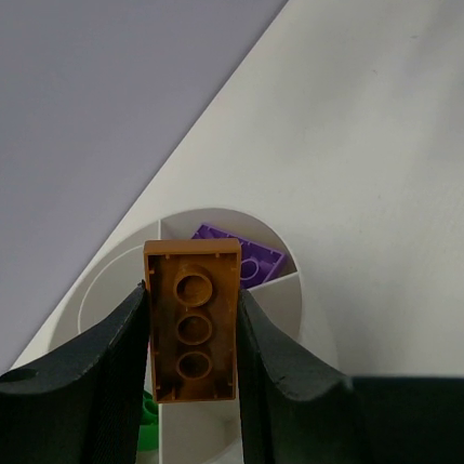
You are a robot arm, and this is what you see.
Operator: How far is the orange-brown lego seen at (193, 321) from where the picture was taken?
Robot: 14.7 cm
